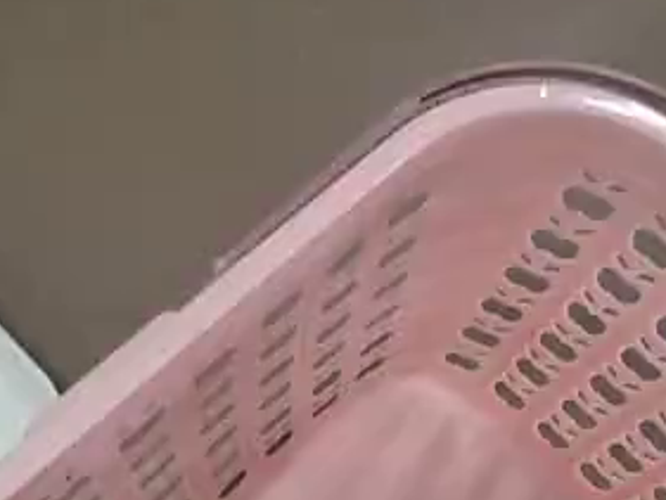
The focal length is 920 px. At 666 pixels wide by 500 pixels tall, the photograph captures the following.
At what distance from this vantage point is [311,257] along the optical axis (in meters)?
0.21

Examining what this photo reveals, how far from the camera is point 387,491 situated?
1.147 feet

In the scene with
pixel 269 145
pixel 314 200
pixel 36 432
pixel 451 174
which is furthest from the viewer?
pixel 269 145

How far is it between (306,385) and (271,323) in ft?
0.25

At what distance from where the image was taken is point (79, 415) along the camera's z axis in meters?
0.19

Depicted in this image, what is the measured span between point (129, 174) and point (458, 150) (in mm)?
207

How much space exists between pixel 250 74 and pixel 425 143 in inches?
8.80

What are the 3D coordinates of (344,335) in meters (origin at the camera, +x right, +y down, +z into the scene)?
(0.004, 0.027, 0.285)

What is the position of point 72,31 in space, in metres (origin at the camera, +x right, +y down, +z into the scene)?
(-0.117, -0.098, 0.427)

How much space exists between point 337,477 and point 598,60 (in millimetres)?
247

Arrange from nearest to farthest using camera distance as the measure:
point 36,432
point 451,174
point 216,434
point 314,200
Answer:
point 36,432 < point 314,200 < point 451,174 < point 216,434

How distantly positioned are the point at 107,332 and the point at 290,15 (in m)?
0.18

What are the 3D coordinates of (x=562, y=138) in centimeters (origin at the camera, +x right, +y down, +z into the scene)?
(5.8, -2.8, 23.2)

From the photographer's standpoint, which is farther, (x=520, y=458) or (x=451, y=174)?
(x=520, y=458)

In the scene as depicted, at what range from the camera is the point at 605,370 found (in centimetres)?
29.3

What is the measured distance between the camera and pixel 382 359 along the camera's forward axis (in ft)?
1.12

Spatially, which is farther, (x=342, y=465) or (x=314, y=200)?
(x=342, y=465)

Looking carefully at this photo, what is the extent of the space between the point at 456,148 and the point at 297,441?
0.506 ft

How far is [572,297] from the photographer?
11.05 inches

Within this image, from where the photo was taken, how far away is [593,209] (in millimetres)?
248

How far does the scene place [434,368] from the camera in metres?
0.36

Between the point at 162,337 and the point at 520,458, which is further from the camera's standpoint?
the point at 520,458

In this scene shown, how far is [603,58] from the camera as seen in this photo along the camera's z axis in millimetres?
457
